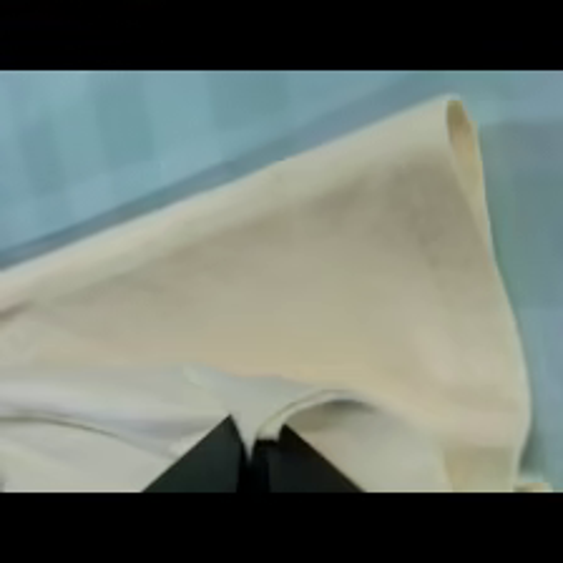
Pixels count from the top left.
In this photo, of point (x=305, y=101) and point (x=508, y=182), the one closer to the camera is point (x=508, y=182).
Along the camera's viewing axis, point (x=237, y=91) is 24.5 centimeters out.
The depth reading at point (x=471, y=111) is 18.5 centimeters.
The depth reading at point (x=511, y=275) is 19.1 centimeters.
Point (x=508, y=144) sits 18.1 centimeters from the camera.
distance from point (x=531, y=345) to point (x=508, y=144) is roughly 6.6 centimeters
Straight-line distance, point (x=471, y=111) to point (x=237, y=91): 10.1 centimeters.
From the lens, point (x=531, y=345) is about 19.3 centimeters away.
